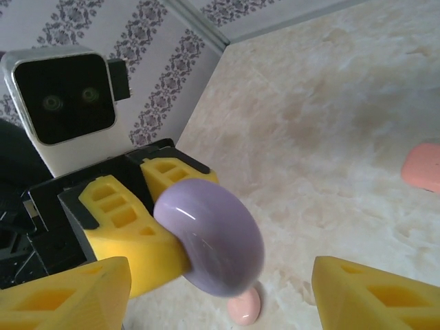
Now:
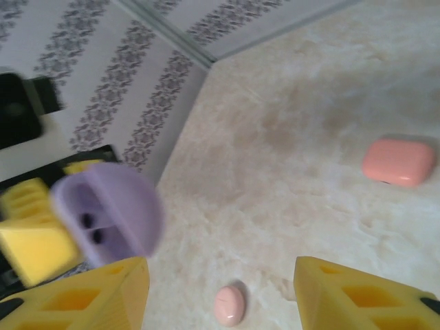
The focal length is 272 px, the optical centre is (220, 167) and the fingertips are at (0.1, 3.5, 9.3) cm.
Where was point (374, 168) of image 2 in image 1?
[414, 173]
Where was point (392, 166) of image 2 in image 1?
[438, 174]
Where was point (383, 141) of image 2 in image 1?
[427, 146]
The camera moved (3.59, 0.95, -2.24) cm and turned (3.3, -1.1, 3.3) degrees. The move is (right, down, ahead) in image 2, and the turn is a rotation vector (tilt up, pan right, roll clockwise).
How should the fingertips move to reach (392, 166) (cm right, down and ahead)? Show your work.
In image 1: (438, 174)
Lens distortion: small
Without the rotation = (438, 174) rotated by (-3.3, 1.1, -3.3) degrees = (448, 177)
Disparity in x = 448 − 392 = 56 px
Pixels from centre = 448 − 220 = 228 px
Depth = (focal length × move right − pixels from centre × move ahead) ÷ disparity = (272 × 3.59 − 228 × (-2.24)) ÷ 56 = (976.48 − (-510.72)) ÷ 56 = 1487.2 ÷ 56 = 26.6 cm
Right of the camera ≈ 17.1 cm
Down from the camera ≈ -0.1 cm
From the fingertips = (right, down, depth) − fingertips = (17.1, -0.1, 26.6) − (0.1, 3.5, 9.3) = (17.0, -3.6, 17.3) cm
Would closing now pinch that exact spot? no
